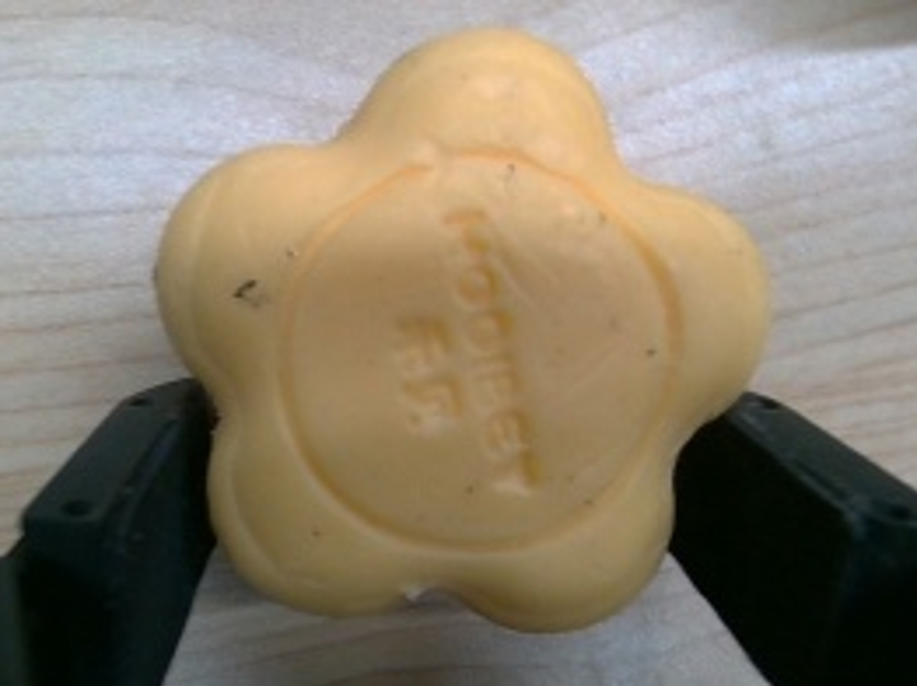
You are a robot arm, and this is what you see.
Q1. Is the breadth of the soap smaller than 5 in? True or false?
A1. True.

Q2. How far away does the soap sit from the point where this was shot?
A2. About 2.8 in.

